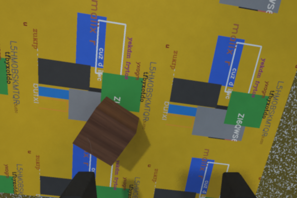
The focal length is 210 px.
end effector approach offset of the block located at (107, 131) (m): 0.02
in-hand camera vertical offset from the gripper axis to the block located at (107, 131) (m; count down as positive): -0.02
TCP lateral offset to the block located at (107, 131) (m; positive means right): -0.03
